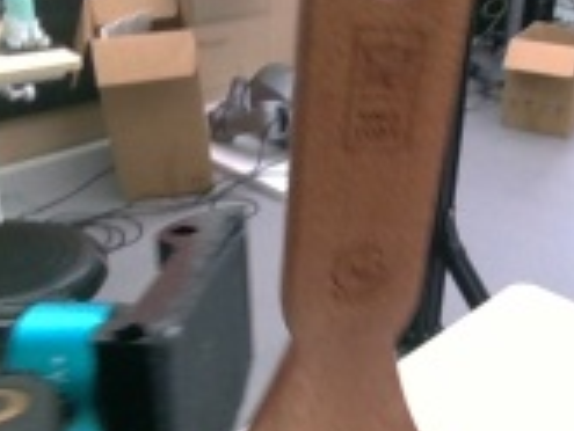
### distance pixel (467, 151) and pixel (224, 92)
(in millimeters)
978

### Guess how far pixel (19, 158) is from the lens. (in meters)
2.644

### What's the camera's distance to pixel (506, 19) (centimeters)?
344.9

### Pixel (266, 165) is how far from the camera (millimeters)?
2569

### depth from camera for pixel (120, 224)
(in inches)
89.0

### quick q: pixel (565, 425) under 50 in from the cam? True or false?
true

